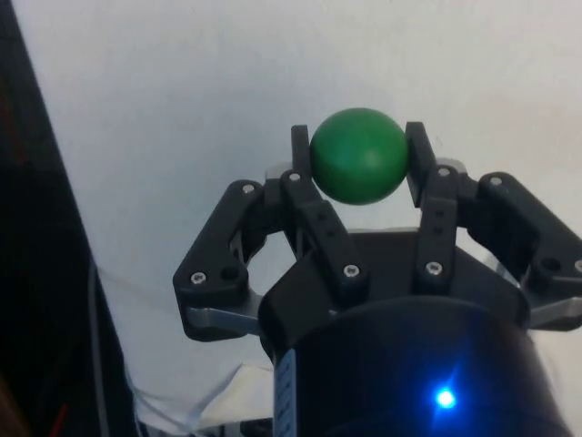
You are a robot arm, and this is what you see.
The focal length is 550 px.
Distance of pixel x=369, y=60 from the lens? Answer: 0.387 m
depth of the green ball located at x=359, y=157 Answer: 0.198 m
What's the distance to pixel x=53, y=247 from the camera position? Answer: 1.314 m
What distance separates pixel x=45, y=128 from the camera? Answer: 1.358 m
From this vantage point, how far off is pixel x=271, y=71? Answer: 0.399 m
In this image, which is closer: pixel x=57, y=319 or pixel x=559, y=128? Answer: pixel x=559, y=128
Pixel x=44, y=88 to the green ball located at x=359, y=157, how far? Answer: 0.323 m
